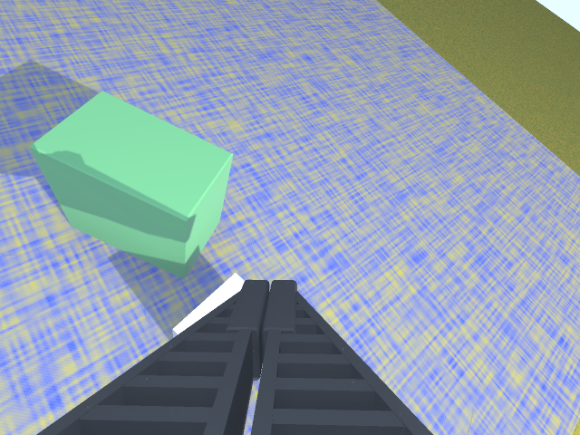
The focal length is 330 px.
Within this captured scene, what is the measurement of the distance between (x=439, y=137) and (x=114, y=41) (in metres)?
0.341

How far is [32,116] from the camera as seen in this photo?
23.1 centimetres

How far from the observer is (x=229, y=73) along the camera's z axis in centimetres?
31.8

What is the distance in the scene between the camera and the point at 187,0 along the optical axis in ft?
1.191

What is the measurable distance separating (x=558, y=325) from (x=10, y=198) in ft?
1.346

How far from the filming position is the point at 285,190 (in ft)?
0.856

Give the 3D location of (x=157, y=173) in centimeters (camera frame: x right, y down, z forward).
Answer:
(-6.2, -2.0, 15.1)

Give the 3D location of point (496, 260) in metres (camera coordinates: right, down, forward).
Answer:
(0.182, 0.038, 0.287)

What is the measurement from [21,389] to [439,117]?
0.431 meters

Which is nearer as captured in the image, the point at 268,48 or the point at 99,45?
the point at 99,45

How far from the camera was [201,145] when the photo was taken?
0.167 m

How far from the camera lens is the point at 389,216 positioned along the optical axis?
279 mm

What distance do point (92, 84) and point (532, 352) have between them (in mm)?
402

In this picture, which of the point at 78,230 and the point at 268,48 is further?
the point at 268,48

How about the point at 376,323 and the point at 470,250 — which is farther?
the point at 470,250

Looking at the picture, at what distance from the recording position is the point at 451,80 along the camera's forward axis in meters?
0.443

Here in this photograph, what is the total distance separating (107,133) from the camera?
15.5cm
